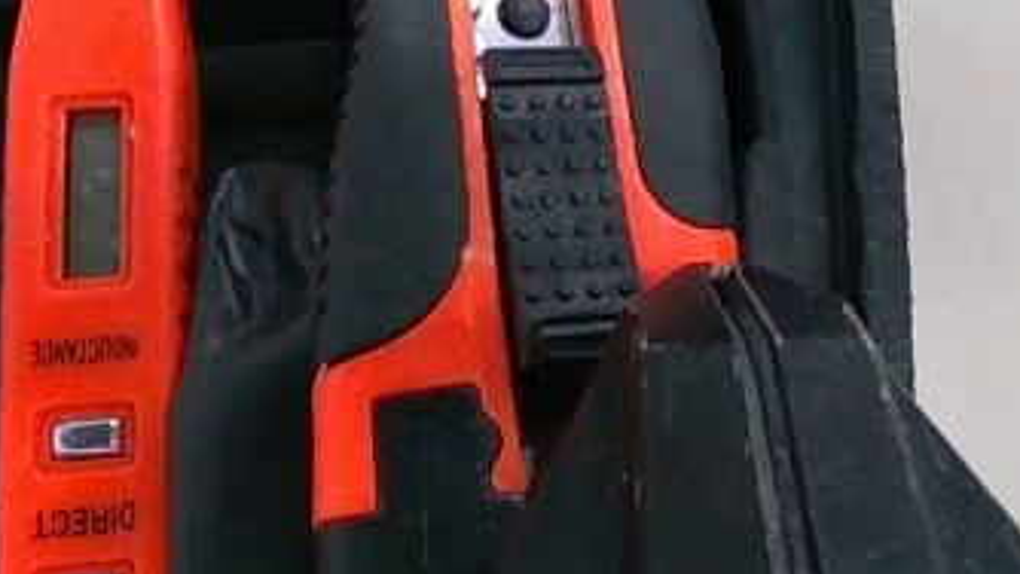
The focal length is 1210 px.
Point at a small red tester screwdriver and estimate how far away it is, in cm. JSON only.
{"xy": [93, 242], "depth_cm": 10.9}
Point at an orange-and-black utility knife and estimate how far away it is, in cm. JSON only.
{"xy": [517, 90], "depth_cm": 10.7}
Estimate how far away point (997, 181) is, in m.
0.127
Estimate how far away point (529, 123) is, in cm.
10.6
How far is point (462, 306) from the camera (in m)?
0.100
